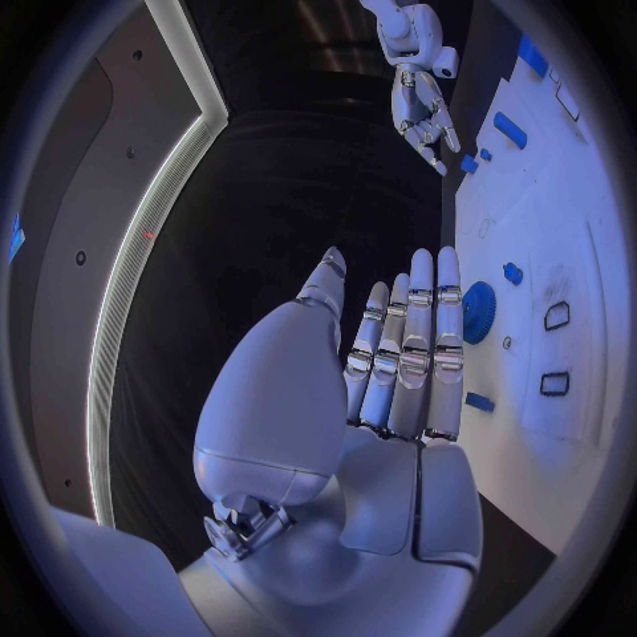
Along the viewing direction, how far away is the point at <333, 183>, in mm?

I'd estimate 703 millimeters.

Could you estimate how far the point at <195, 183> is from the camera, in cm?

That's 101.5 centimeters.

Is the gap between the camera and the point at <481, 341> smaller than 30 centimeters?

yes

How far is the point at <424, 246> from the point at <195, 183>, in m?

Approximately 1.522 meters.

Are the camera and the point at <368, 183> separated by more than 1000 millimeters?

no

